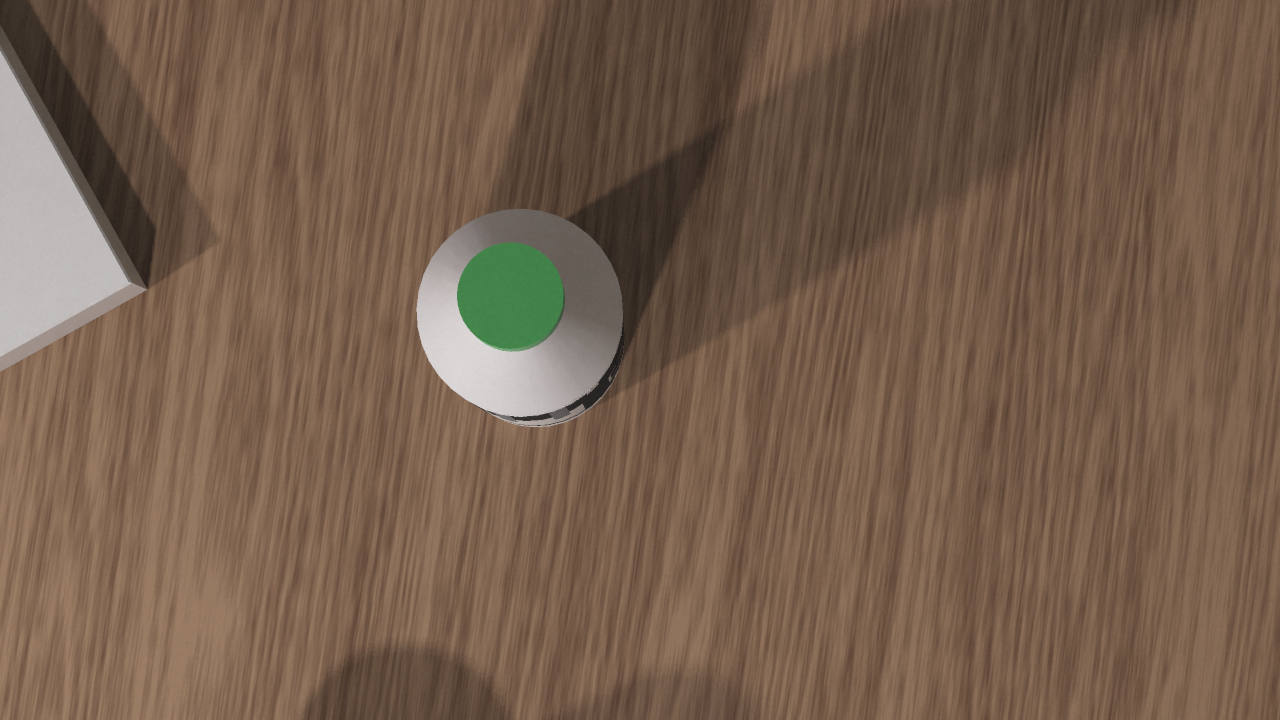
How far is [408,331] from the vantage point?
33.17 inches

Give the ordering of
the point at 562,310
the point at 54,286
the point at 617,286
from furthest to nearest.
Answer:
the point at 54,286 > the point at 617,286 > the point at 562,310

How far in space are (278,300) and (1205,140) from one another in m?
0.34

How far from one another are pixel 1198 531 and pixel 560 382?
267 millimetres

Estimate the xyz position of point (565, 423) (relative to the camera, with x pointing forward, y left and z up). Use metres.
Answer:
(0.841, 0.027, -0.023)

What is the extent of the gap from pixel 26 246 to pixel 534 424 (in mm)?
187

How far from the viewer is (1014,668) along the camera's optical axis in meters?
0.84

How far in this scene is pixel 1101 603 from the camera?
838 millimetres

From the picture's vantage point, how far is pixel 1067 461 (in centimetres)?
84.0

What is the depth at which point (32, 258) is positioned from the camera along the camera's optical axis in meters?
0.82

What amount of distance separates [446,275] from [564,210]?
15.2 cm

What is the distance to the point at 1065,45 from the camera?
84.9 cm

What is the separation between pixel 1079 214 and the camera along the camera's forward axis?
2.775 ft

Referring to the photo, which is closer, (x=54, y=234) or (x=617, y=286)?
(x=617, y=286)

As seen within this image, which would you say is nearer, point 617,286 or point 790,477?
point 617,286

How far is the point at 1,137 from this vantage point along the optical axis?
0.82 m

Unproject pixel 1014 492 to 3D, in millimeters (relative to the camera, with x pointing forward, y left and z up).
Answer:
(840, -134, -47)
